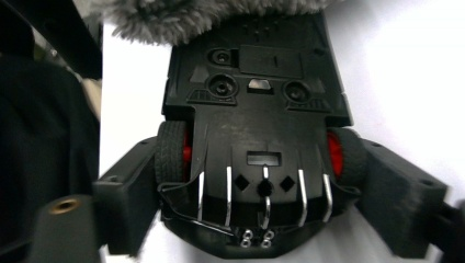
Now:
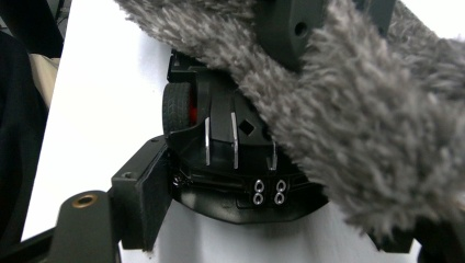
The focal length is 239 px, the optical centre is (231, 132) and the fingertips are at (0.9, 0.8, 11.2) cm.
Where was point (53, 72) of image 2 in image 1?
[99, 91]
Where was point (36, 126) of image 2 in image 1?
[94, 144]
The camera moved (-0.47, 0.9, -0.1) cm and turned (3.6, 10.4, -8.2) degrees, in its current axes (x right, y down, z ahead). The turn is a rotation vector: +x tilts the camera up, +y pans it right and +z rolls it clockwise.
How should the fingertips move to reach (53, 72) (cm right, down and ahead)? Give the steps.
In image 1: (99, 91)
Lens distortion: small
With the camera's turn undone = (99, 91) rotated by (-3.6, -10.4, 8.2) degrees = (45, 78)
Shift in x = 45 - 53 = -8 px, too small to triangulate
Depth ≈ 23.8 cm
Right of the camera ≈ -18.0 cm
Down from the camera ≈ -6.0 cm
From the fingertips = (right, down, depth) - fingertips = (-18.0, -6.0, 23.8) - (0.9, 0.8, 11.2) = (-18.9, -6.8, 12.6) cm
Between the fingers? no
